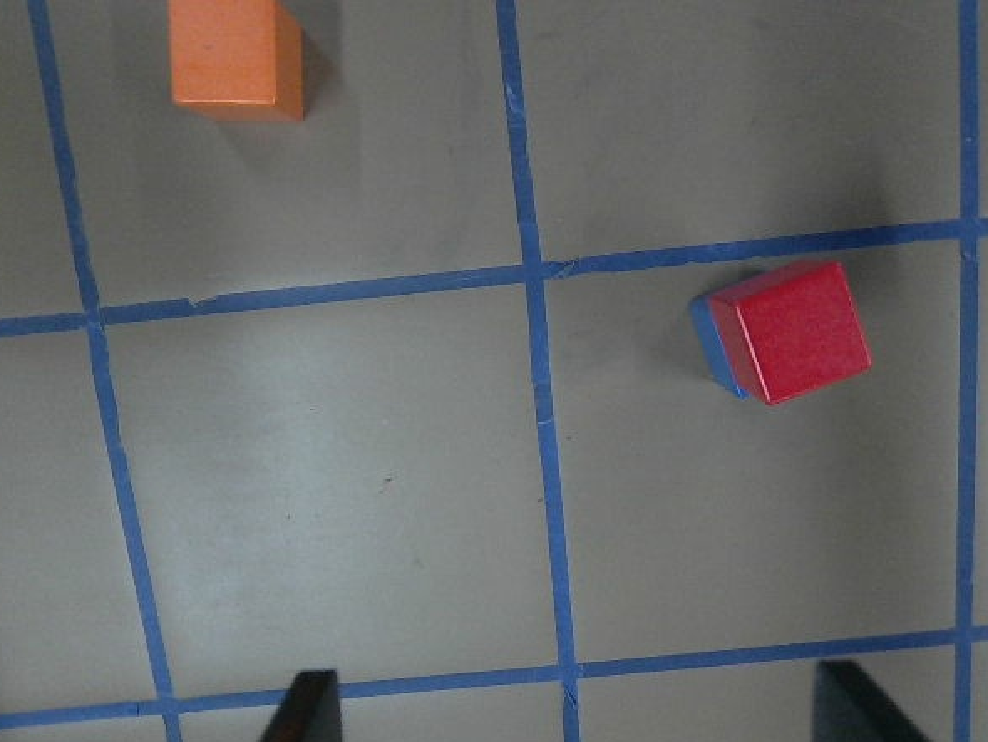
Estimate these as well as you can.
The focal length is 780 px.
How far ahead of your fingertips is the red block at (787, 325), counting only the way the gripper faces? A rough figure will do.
19 centimeters in the pointing direction.

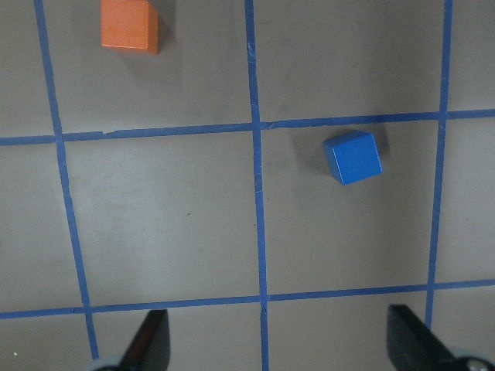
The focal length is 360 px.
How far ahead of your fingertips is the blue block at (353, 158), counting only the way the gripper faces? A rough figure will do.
26 centimeters in the pointing direction.

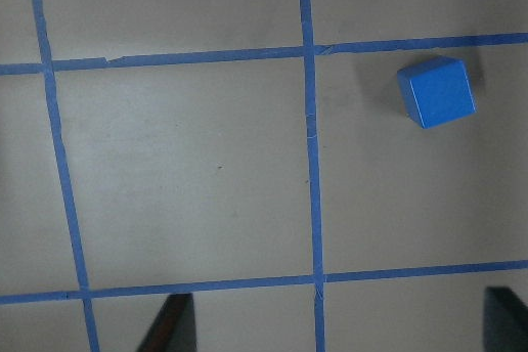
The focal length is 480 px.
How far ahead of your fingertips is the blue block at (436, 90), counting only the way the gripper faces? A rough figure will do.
26 centimeters in the pointing direction.

